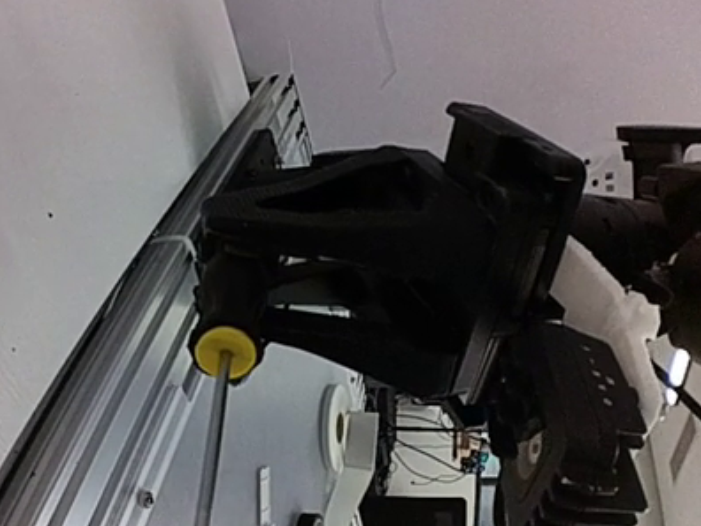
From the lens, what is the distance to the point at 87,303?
32.2cm

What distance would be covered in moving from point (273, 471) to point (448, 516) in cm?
123.2

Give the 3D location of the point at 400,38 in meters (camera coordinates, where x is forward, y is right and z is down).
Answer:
(0.605, 0.056, -0.236)

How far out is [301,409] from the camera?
2.189 ft

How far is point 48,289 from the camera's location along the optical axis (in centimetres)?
28.9

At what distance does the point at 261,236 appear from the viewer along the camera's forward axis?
16.4cm

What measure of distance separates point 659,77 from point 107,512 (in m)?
0.650

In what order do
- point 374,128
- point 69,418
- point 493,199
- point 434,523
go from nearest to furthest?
point 493,199, point 69,418, point 374,128, point 434,523

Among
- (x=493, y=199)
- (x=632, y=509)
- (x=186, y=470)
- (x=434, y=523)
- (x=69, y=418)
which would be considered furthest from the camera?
(x=434, y=523)

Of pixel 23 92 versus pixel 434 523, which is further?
pixel 434 523

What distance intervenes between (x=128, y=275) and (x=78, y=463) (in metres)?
0.131

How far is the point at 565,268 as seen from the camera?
0.188 metres

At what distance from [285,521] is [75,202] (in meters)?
0.425

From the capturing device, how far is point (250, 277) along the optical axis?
0.162m

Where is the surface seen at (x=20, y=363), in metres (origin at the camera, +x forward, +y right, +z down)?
(0.262, -0.161, 0.048)

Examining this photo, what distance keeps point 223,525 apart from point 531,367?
383 mm

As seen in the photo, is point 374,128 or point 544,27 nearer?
point 544,27

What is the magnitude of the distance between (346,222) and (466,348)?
0.177 feet

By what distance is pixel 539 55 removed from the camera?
0.596 metres

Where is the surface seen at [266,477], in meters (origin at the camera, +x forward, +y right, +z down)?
(0.539, -0.077, 0.201)

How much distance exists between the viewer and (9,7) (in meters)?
0.260

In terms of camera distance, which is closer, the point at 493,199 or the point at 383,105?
the point at 493,199

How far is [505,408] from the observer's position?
16.1 cm
